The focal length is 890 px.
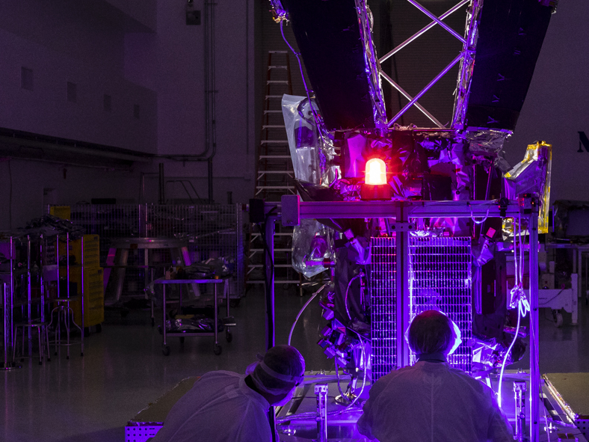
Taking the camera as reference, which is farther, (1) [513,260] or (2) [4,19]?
(2) [4,19]

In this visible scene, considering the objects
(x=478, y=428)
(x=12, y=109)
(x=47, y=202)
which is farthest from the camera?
(x=47, y=202)

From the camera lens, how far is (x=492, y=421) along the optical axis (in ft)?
11.8

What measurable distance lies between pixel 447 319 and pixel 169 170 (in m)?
16.2

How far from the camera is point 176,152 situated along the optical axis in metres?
19.4

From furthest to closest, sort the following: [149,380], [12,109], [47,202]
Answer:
[47,202], [12,109], [149,380]

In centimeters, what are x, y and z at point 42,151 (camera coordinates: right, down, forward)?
(-407, -115, 1560)

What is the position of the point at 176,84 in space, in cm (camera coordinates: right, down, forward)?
(-240, -285, 1929)

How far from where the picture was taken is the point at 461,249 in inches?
205

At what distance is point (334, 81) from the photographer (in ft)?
16.6

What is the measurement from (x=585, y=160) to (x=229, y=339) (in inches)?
397

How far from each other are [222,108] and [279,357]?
15.6 meters

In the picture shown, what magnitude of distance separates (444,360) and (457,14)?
42.5 feet

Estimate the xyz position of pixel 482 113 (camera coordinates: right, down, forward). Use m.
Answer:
(1.11, -0.63, 5.13)

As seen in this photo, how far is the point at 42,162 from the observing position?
16.3 metres

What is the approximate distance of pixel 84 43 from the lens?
1764 cm

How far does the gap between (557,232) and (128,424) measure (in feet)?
34.1

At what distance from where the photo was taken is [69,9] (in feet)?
55.7

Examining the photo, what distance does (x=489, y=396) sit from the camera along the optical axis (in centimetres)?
381

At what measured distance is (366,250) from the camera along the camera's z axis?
5.36 meters

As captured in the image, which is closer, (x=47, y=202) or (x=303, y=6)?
(x=303, y=6)

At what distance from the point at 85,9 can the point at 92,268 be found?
260 inches

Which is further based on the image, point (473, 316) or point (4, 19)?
point (4, 19)
